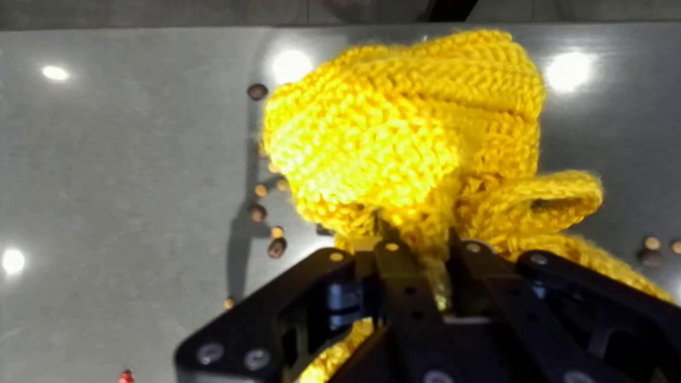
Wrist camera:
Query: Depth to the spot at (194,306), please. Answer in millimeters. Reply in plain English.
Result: Along the camera's viewing axis, the spot at (194,306) is 207 millimetres out.
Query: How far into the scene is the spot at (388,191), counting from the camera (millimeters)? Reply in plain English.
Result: Seen from the camera, the spot at (388,191) lies at a depth of 132 millimetres.
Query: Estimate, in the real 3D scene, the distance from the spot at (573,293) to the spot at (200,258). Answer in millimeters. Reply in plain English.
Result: In the real scene, the spot at (573,293) and the spot at (200,258) are separated by 169 millimetres, point to point.
